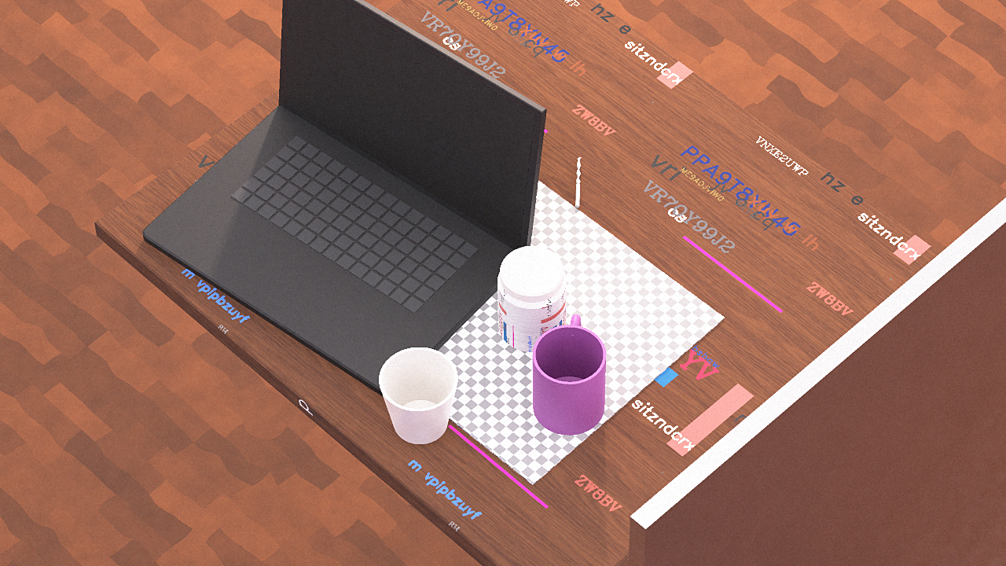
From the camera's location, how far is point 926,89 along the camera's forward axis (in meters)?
4.81

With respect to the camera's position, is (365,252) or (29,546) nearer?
(365,252)

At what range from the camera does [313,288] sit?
363.8 cm

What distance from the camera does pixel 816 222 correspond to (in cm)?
370.4

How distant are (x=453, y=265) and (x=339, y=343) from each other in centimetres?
16.0

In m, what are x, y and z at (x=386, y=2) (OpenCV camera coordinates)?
(-0.172, -0.412, 4.926)

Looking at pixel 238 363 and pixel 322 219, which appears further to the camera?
pixel 238 363

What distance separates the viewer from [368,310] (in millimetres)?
3620

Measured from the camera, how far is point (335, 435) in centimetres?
355.8

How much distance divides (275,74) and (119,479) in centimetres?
72.6

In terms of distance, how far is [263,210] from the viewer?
3.70 m

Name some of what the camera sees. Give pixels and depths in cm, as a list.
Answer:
- laptop (365,191): 372.0 cm
- cup (419,393): 354.9 cm

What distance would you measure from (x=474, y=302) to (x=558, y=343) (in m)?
0.14

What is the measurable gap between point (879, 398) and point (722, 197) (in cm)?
45.7

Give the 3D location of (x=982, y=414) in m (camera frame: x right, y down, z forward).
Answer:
(0.514, 0.141, 3.599)

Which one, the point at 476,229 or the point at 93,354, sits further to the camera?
the point at 93,354

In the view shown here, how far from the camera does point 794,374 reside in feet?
11.74

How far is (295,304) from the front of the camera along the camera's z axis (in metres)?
3.62
